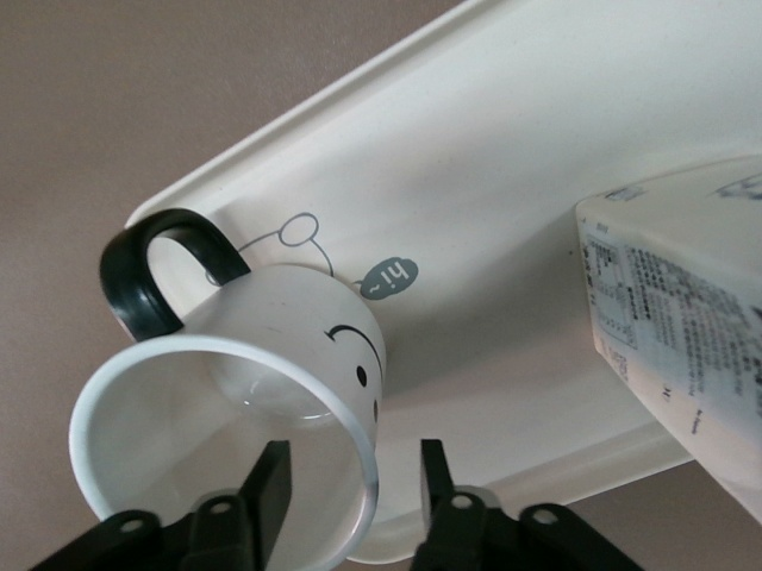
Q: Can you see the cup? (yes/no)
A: Yes
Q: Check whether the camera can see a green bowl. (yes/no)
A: No
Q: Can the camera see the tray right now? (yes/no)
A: Yes
